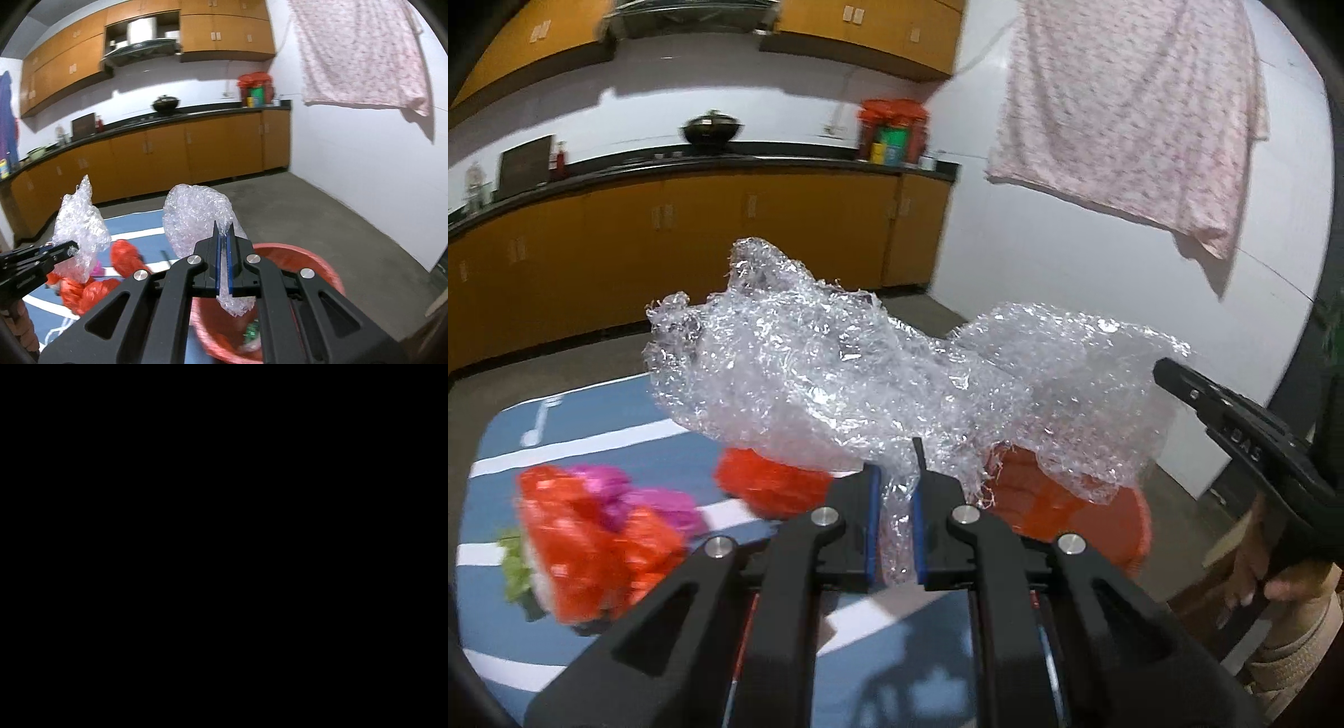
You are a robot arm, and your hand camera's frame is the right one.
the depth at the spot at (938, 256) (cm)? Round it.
roughly 203 cm
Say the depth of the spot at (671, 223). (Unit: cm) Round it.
roughly 112 cm
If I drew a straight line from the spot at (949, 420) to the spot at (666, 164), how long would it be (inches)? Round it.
roughly 59 in
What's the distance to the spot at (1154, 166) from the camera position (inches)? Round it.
roughly 34 in
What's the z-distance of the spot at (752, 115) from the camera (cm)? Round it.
roughly 142 cm
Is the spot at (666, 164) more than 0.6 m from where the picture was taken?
yep
